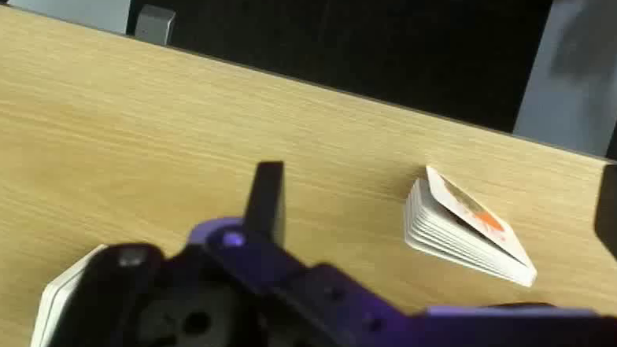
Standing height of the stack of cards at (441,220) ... 10.4 centimetres
